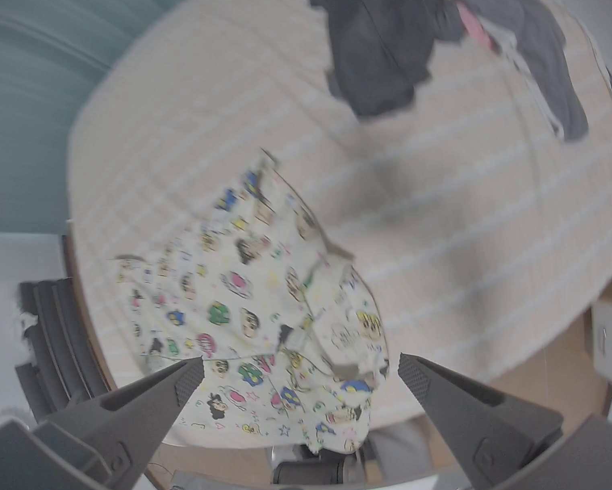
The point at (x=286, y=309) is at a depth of 0.319 m.
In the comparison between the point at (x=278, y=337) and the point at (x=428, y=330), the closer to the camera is the point at (x=428, y=330).
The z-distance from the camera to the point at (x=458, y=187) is 0.266 m.
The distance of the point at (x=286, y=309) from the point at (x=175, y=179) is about 0.353 m.
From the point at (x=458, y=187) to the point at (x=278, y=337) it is 0.364 m.
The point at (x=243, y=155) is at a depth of 0.346 m.
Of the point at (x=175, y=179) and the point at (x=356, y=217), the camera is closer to the point at (x=356, y=217).
